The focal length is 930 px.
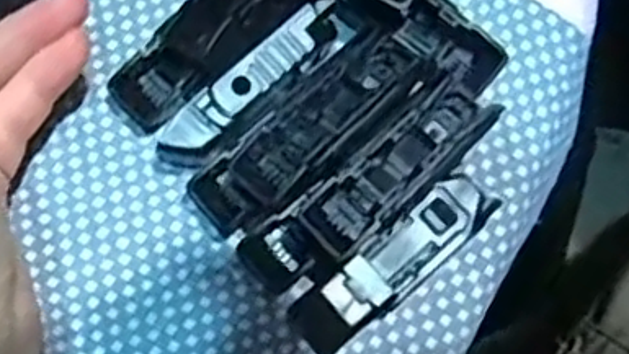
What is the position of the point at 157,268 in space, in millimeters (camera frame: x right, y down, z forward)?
(-46, 27, 274)

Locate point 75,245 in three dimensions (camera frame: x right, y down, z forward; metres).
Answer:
(-0.071, 0.020, 0.274)

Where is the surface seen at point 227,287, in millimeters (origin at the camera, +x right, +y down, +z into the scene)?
(-26, 33, 273)

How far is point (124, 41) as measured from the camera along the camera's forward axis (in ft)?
0.945

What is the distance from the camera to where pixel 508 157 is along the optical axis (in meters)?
0.285

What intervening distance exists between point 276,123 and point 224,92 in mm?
18

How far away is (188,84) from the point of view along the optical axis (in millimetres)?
278

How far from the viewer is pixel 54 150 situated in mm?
280

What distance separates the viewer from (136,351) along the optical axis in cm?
26.9

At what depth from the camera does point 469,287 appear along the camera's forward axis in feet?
0.908

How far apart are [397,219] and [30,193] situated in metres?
0.110

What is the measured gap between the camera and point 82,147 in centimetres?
28.0

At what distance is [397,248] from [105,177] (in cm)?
9.0

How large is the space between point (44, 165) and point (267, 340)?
8.5cm

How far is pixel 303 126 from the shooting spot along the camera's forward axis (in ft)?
0.872

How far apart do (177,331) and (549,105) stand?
133mm

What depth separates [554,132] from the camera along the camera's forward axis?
0.289 meters

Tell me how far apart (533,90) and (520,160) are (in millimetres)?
23
